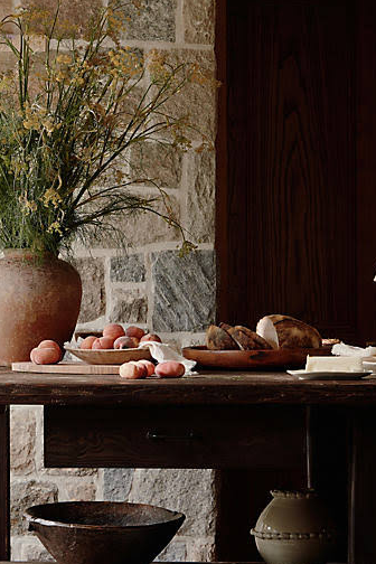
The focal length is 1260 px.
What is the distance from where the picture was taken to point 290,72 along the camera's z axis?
455 cm

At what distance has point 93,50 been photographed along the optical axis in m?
3.82

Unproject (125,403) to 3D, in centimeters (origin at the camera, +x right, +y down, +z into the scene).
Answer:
(-14, 27, 281)

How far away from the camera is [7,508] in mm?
3899

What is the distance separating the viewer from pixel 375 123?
4.57 meters

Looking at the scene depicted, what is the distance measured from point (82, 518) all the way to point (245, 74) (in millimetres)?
1872

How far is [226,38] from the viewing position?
4.51 m

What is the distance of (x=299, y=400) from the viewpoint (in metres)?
2.74

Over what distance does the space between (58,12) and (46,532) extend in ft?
6.04

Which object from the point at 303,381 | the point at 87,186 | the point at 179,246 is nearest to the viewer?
the point at 303,381

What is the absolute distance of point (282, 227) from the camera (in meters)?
4.56

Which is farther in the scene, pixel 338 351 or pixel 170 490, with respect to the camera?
pixel 170 490

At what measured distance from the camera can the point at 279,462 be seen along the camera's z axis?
2931 millimetres

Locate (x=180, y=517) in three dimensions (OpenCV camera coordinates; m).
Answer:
(-0.02, 0.60, 3.20)

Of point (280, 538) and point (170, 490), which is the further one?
point (170, 490)

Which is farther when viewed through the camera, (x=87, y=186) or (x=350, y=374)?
(x=87, y=186)

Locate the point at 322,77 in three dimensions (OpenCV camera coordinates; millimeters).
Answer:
(487, -736, 4559)

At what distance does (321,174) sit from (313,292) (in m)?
0.43

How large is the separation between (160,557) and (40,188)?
1346 millimetres

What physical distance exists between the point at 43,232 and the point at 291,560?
3.62 feet

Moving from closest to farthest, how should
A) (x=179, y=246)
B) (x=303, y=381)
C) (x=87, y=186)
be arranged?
(x=303, y=381)
(x=87, y=186)
(x=179, y=246)

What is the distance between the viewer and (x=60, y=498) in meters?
4.11

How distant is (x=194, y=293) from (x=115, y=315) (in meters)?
0.27
